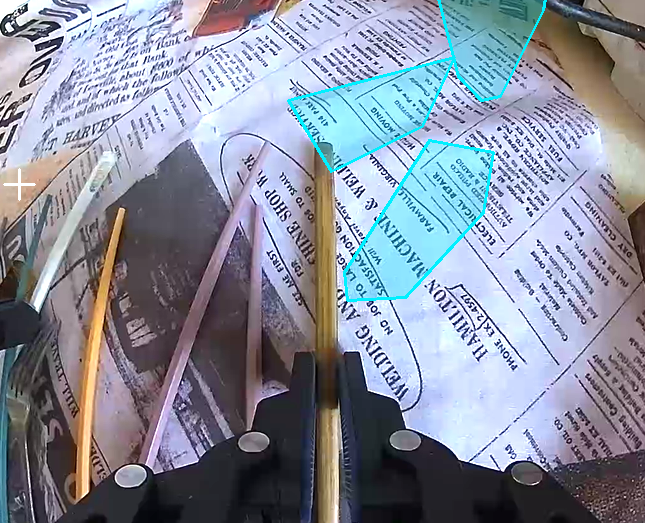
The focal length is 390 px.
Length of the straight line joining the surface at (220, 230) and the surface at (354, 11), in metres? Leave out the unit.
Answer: 0.145
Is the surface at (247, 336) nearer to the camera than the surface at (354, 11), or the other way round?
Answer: surface at (247, 336)
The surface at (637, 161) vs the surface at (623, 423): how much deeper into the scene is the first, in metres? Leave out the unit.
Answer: 0.036
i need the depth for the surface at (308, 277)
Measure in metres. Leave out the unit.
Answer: 0.138
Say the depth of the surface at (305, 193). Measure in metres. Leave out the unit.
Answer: 0.149
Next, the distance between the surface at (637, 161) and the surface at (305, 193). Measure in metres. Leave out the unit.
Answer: 0.148
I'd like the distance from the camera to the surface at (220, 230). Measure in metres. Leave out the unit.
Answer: 0.149
